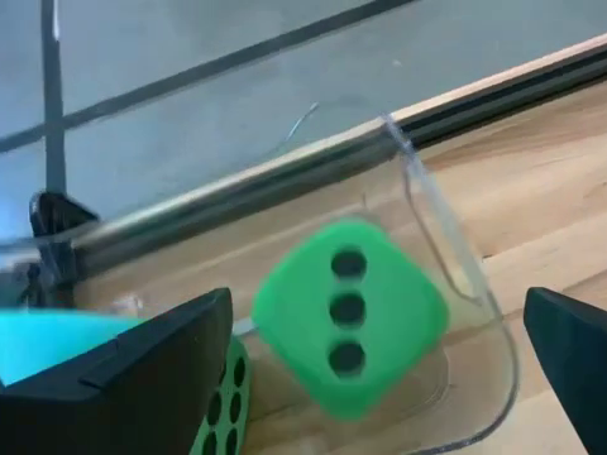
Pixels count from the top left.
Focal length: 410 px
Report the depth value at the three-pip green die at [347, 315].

18.0 cm

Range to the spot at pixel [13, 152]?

161.2 cm

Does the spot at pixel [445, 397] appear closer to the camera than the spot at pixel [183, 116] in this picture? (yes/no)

Yes

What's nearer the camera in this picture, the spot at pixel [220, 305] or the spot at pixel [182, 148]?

The spot at pixel [220, 305]

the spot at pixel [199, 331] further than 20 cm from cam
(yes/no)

No

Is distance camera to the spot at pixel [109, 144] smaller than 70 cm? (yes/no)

No

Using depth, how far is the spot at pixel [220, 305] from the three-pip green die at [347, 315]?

9.1 cm

